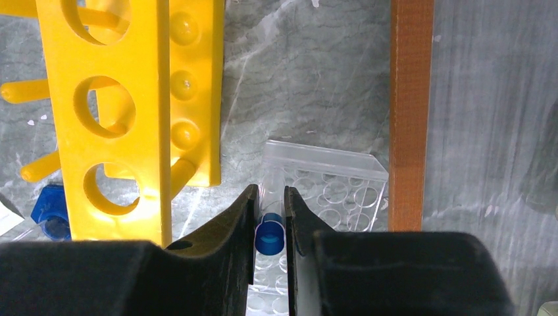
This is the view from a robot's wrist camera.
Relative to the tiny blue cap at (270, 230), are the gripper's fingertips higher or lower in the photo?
higher

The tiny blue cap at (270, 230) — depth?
4.7 inches

